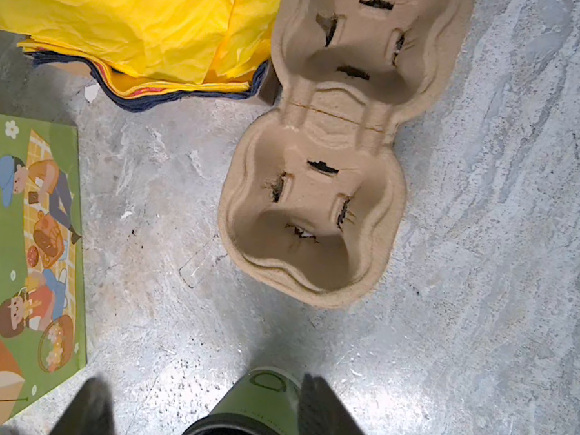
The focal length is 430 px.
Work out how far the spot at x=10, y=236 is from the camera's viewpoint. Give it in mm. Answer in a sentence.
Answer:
In this image, the depth of the spot at x=10, y=236 is roughly 290 millimeters.
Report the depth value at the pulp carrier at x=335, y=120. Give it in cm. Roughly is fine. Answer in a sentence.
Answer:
The pulp carrier at x=335, y=120 has a depth from the camera of 27 centimeters.
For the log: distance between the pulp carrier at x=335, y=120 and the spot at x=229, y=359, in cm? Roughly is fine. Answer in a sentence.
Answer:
The vector from the pulp carrier at x=335, y=120 to the spot at x=229, y=359 has a length of 21 centimeters.
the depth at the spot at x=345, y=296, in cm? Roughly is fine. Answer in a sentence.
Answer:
From the lens, the spot at x=345, y=296 is about 28 centimeters away.
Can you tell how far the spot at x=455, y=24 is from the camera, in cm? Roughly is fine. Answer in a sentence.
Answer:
The camera is separated from the spot at x=455, y=24 by 26 centimeters.
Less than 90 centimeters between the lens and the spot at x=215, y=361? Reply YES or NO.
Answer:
YES.
